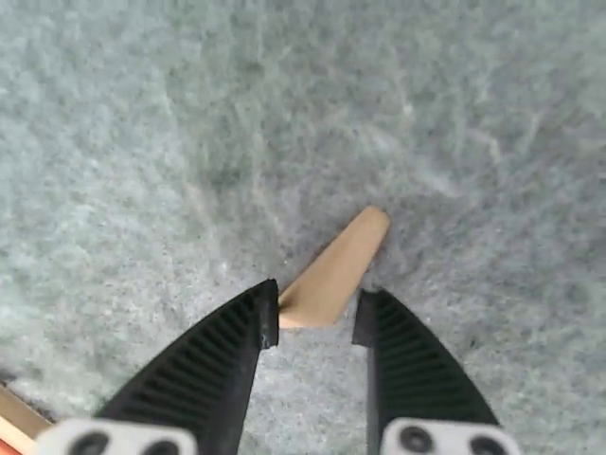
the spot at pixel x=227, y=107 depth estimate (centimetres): 11
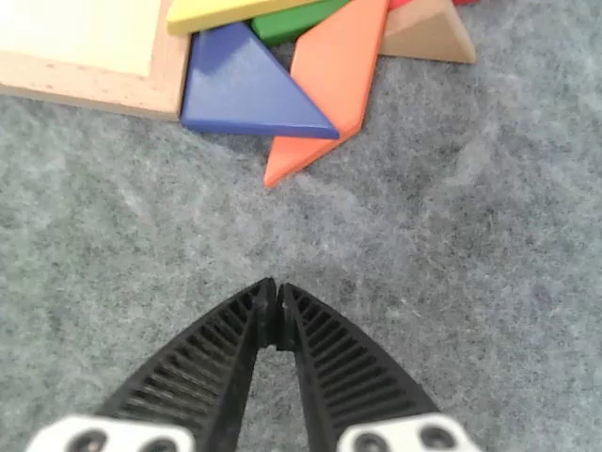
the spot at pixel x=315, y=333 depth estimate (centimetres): 10
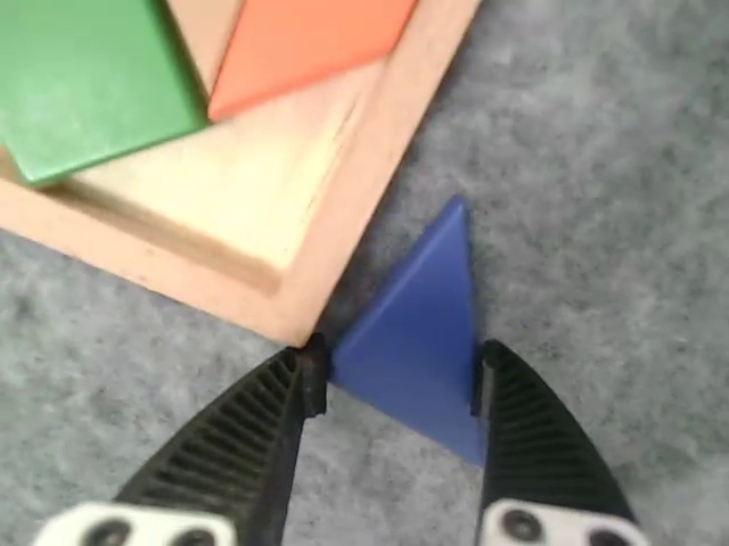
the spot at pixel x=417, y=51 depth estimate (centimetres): 9
